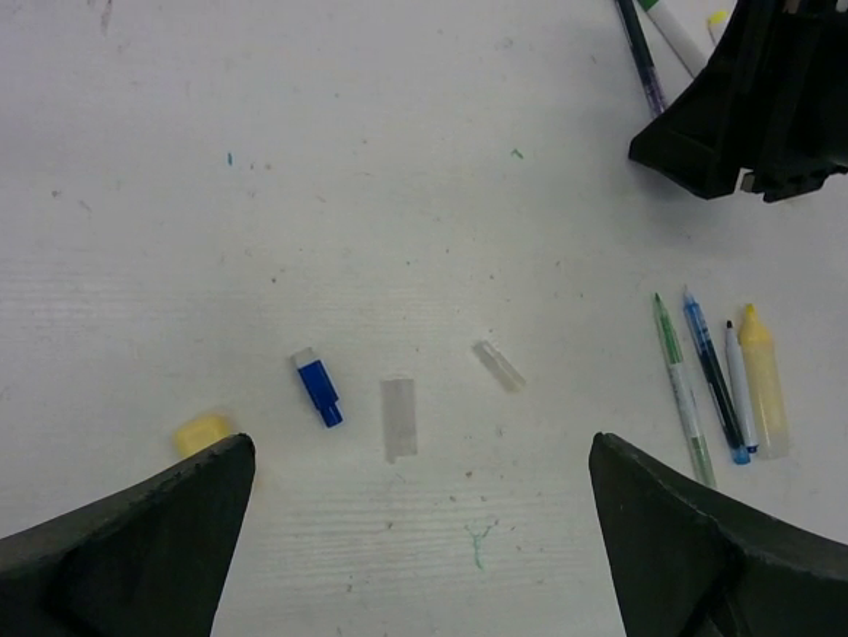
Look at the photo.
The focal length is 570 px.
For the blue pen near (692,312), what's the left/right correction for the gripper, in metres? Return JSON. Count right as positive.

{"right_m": 0.160}

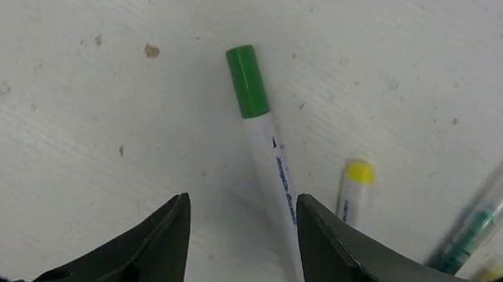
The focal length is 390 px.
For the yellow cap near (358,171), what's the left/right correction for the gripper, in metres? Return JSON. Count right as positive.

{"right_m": 0.052}

